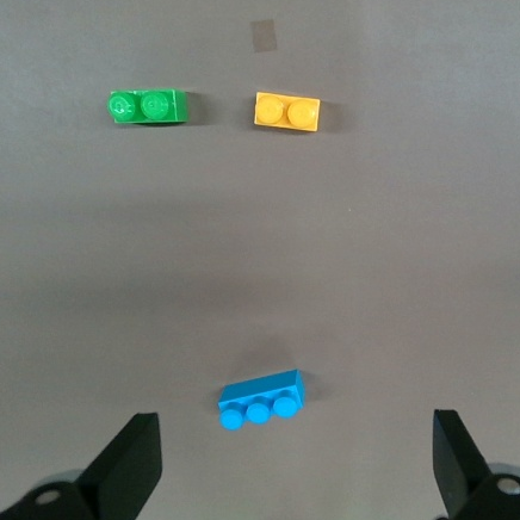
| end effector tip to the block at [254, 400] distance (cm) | 40.1 |
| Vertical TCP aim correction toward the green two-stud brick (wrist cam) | up |
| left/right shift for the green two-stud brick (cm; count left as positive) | 16.6 |
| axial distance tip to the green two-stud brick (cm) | 28.7 |
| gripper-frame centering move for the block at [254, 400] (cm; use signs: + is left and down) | 7.6, 15.2 |
